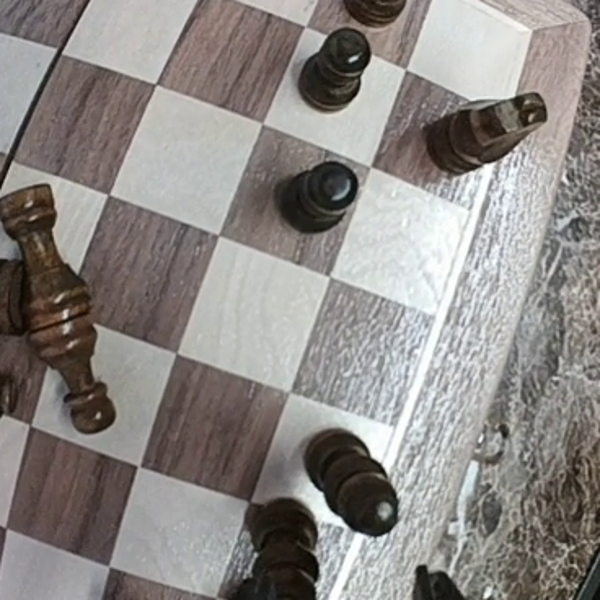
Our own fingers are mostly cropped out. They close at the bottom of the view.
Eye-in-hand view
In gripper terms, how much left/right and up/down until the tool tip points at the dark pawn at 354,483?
0.1 in right, 0.4 in up
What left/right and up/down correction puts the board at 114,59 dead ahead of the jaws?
2.3 in left, 3.6 in up
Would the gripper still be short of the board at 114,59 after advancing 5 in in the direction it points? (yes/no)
no
